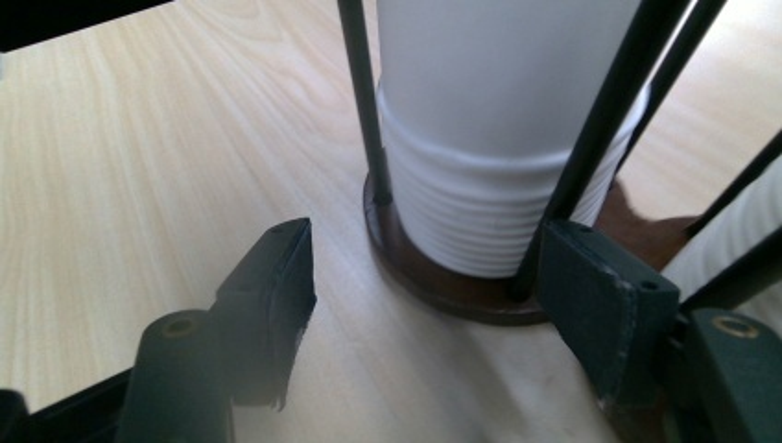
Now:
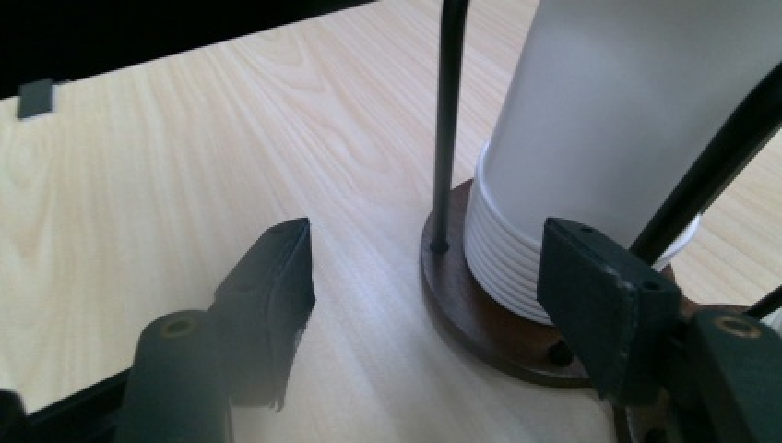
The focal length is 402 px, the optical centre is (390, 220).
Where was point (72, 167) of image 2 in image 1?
[21, 131]
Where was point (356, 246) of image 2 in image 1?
[315, 184]
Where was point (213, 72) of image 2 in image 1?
[166, 30]
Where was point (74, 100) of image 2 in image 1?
[21, 66]
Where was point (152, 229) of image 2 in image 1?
[106, 184]
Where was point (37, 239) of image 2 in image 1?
out of view
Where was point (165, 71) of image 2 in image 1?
[116, 32]
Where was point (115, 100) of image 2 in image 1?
[64, 64]
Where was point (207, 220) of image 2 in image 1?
[163, 171]
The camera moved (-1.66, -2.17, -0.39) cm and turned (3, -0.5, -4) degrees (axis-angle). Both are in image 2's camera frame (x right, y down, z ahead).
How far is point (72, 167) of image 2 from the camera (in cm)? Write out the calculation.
In image 1: (21, 131)
Lens distortion: small
Without the rotation = (21, 131) rotated by (-3, 0.5, 4) degrees = (38, 129)
Disparity in y = 129 - 167 = -38 px
Pixels from centre = 129 - 220 = -91 px
Depth = (focal length · move down - pixels from centre · move ahead) / disparity = (402 · (-2.17) - (-91) · (-0.39)) / (-38) = (-872.34 - 35.49) / (-38) = -907.83 / (-38) = 23.9 cm
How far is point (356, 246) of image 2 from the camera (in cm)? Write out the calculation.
In image 1: (315, 184)
Lens distortion: small
Without the rotation = (315, 184) rotated by (-3, 0.5, 4) degrees = (321, 200)
Disparity in y = 200 - 246 = -46 px
Pixels from centre = 200 - 220 = -20 px
Depth = (focal length · move down - pixels from centre · move ahead) / disparity = (402 · (-2.17) - (-20) · (-0.39)) / (-46) = (-872.34 - 7.8) / (-46) = -880.14 / (-46) = 19.1 cm
